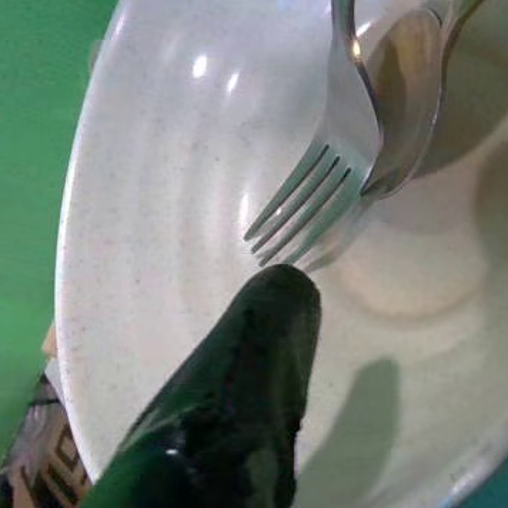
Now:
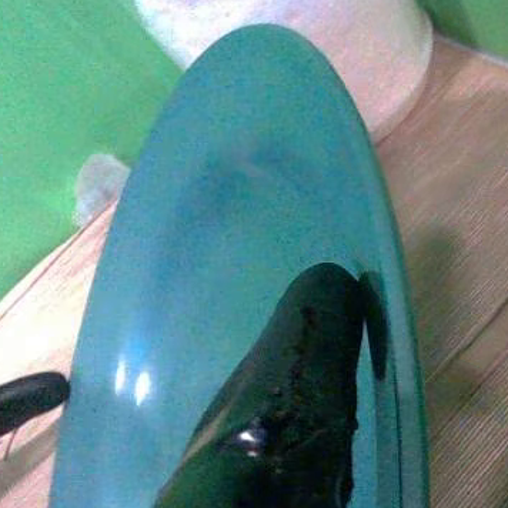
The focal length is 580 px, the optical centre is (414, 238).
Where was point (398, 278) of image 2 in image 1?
moved
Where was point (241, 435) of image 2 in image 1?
moved
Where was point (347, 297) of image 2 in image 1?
on the gripper
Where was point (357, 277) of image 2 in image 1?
on the gripper
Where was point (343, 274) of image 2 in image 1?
on the gripper
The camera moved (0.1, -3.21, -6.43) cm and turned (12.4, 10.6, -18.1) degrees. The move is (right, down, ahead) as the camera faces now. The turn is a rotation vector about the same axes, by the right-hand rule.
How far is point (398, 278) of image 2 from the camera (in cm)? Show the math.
Match in image 1: it moved, so can't triangulate
Depth ≈ 8.7 cm
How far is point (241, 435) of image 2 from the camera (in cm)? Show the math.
Match in image 1: it moved, so can't triangulate
Depth ≈ 6.2 cm
